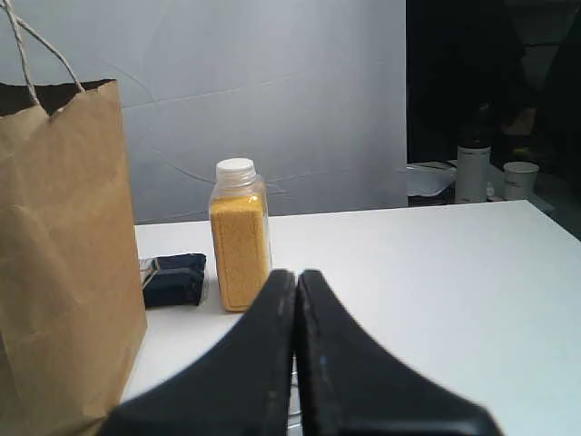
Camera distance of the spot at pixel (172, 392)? approximately 60 mm
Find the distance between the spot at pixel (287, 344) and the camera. approximately 86 mm
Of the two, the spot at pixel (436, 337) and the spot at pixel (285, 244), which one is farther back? the spot at pixel (285, 244)
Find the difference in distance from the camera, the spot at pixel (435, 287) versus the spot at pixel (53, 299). approximately 253 mm
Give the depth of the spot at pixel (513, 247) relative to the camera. approximately 596 mm
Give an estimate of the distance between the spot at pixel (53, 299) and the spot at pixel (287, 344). approximately 232 mm
